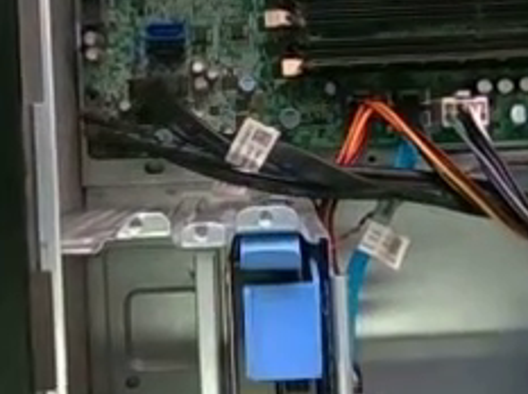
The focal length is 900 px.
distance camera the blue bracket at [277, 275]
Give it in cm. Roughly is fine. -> 25 cm.
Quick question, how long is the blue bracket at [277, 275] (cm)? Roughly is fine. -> 4 cm.
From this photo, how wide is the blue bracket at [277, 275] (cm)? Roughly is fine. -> 2 cm.
